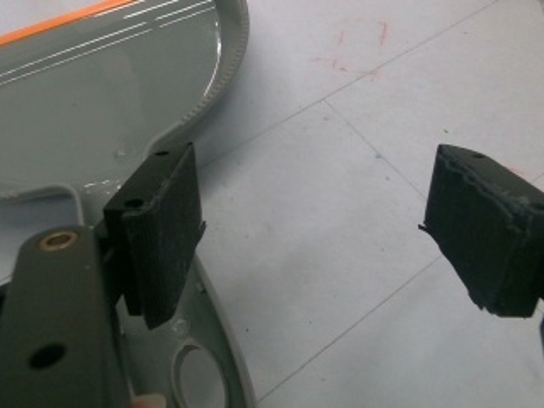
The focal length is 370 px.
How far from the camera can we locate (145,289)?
81 millimetres

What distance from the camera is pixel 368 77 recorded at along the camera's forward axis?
0.186 meters

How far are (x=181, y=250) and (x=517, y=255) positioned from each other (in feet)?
0.247

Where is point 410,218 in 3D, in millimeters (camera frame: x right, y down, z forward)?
(56, 6, 146)

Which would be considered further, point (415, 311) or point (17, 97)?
point (17, 97)

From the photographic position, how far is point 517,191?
3.01 inches

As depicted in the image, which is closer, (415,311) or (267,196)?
(415,311)

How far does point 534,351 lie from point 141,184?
5.31 inches

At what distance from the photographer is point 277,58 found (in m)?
0.195

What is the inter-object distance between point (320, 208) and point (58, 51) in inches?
6.63

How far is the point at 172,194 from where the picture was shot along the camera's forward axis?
8.7 centimetres

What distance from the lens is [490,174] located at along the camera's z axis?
0.274ft

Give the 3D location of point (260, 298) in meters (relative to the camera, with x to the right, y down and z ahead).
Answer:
(-0.004, 0.034, 0.135)

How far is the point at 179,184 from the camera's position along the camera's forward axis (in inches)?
3.63

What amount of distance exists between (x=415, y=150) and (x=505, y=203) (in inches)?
3.62

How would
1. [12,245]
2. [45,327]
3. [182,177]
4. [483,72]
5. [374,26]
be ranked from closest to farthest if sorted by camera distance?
[45,327] < [182,177] < [12,245] < [483,72] < [374,26]

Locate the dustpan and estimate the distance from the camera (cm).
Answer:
[58, 111], 18.4 cm

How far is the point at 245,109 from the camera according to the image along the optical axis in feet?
0.590
